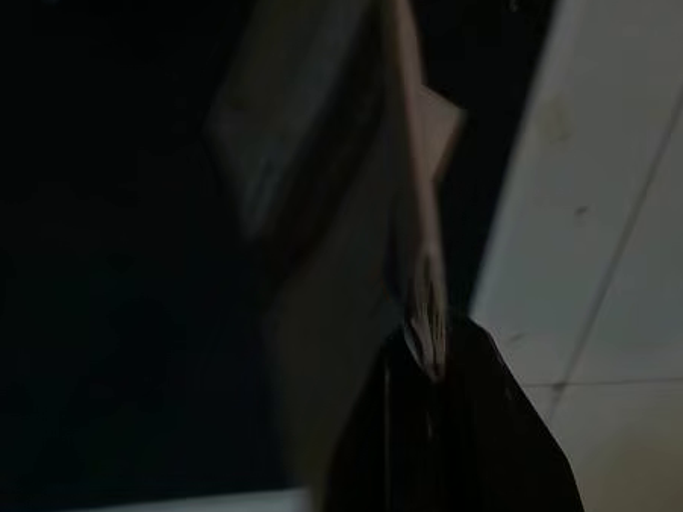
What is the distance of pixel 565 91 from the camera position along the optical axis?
28.52 inches

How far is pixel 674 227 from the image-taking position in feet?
2.787

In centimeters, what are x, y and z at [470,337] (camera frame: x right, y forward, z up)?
(1.8, 8.3, -1.1)

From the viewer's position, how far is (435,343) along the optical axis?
8.4 centimetres

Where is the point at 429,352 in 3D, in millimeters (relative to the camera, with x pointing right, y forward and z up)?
(12, 84, -13)

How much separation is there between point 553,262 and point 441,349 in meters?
0.796

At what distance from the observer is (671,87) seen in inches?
30.10

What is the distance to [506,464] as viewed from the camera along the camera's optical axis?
6.9 centimetres

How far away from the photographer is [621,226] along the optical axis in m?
0.828

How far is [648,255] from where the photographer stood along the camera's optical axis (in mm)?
860

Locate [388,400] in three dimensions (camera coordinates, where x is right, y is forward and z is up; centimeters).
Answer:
(0.6, 8.0, -1.9)

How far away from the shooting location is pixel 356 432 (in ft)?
0.257

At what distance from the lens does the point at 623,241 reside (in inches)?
33.07
